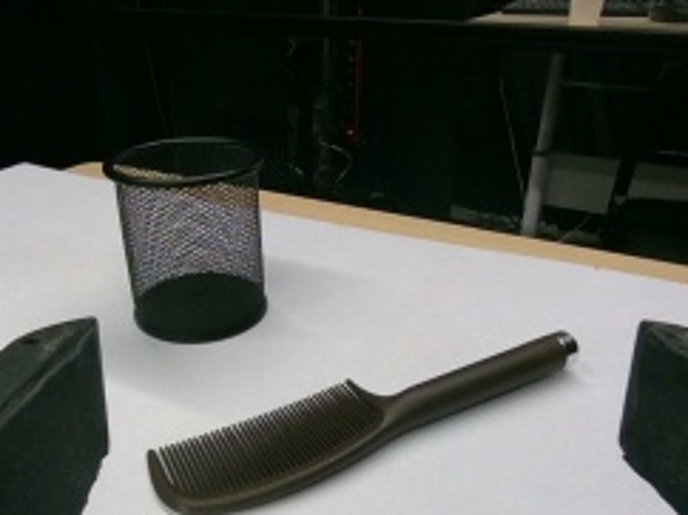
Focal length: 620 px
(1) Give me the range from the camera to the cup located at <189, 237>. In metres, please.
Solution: 0.328 metres.
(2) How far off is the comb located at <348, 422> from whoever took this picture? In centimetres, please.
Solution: 28.1 centimetres.
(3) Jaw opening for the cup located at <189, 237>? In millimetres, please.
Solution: 74 millimetres.
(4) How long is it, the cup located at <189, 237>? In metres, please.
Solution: 0.124 metres.
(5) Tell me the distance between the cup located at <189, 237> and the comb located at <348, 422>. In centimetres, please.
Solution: 13.0 centimetres.
